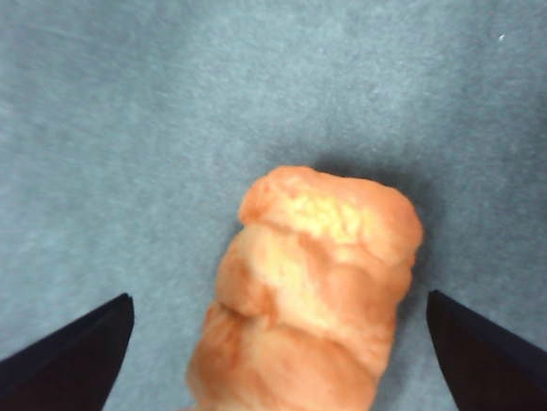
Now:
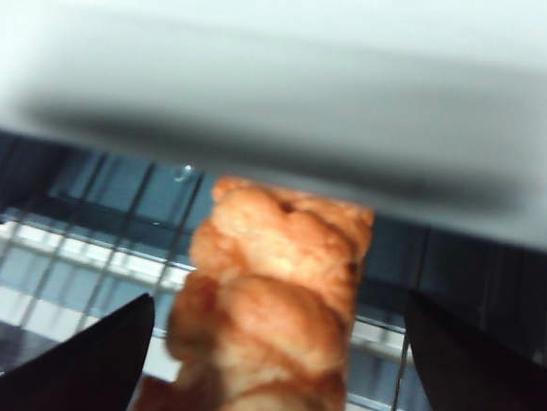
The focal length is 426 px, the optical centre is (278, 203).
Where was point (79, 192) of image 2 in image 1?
out of view
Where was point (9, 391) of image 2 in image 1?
on the gripper
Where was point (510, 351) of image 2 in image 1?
on the gripper
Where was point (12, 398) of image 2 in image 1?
on the gripper
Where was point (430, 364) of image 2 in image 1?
on the gripper
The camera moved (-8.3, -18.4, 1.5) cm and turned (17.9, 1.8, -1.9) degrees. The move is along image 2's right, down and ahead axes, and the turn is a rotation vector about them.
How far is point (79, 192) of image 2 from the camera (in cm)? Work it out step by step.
Same point in image 1: out of view, so can't triangulate
Depth ≈ 24.4 cm
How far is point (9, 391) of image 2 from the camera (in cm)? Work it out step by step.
Same point in image 1: it moves with the camera, so can't triangulate
Depth ≈ 7.4 cm
